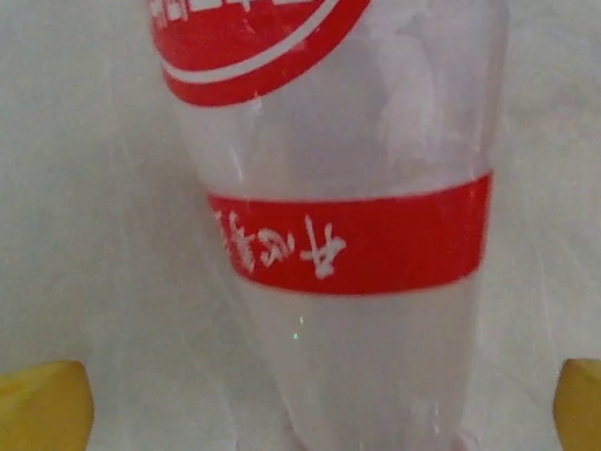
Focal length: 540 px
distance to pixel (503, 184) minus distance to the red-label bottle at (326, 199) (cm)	5.6
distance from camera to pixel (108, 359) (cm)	10.6
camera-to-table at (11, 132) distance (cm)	9.7
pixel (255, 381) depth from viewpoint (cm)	11.3
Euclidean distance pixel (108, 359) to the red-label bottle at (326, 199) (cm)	6.2
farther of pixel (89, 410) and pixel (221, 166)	pixel (89, 410)
